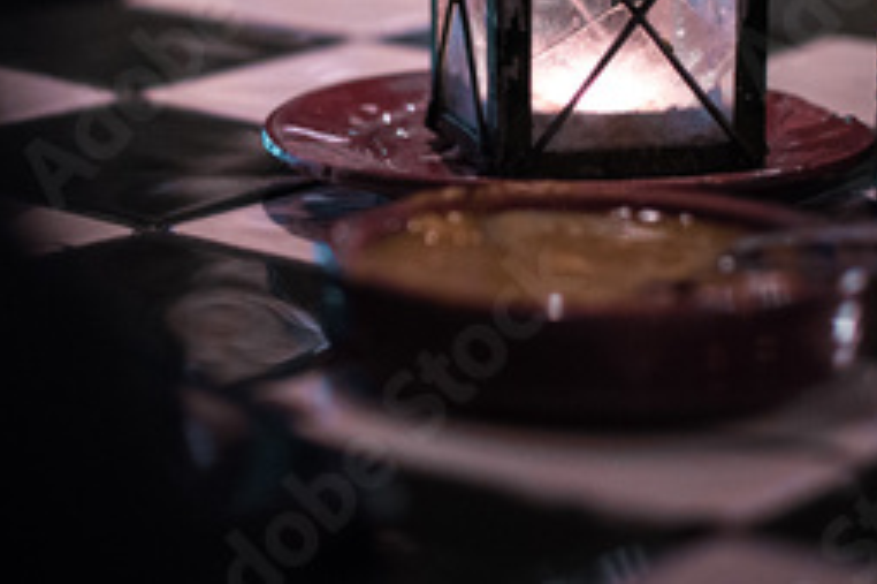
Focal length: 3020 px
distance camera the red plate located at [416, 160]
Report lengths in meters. 0.916 m
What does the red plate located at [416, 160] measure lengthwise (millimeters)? 186 mm
